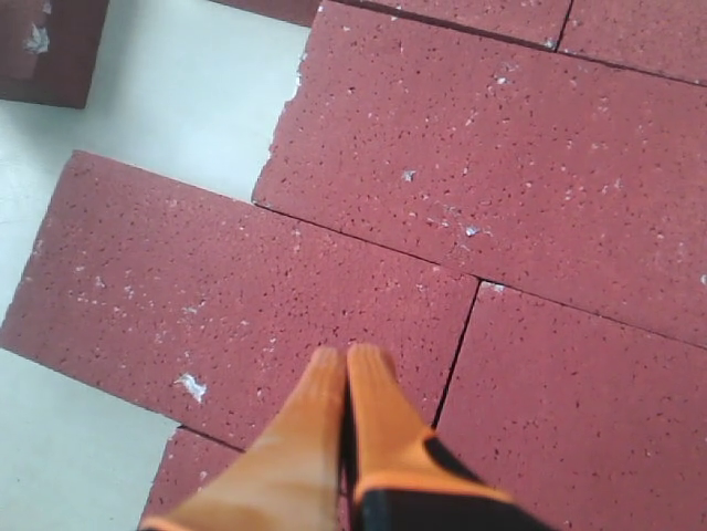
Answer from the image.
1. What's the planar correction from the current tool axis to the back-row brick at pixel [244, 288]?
0.054 m left and 0.050 m down.
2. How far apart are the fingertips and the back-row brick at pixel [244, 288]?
Around 0.176 m.
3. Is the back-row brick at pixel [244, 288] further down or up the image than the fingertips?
Up.
